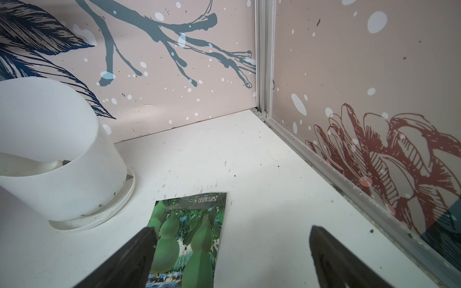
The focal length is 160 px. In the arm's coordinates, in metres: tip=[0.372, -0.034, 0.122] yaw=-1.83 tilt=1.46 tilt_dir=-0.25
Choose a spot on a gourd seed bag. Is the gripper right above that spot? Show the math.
Gourd seed bag: at (190, 244)
Where the gripper would land: below the picture
Error right in the picture ≈ -0.060 m
Error up in the picture ≈ 0.054 m
Picture right, in the arm's axes = (cos(yaw), sin(yaw)) = (cos(-1.83), sin(-1.83)) = (-0.256, -0.967)
Picture up, in the arm's axes = (-sin(yaw), cos(yaw)) = (0.967, -0.256)
Move = error right × picture right + error up × picture up = -0.060 × (-0.256, -0.967) + 0.054 × (0.967, -0.256) = (0.068, 0.044) m
Goal = tip + move = (0.372, -0.034) + (0.068, 0.044) = (0.440, 0.010) m
Length of the move = √(0.068² + 0.044²) = 0.081 m
Lined up (within 0.02 m)? 0.081 ≥ 0.02, so no
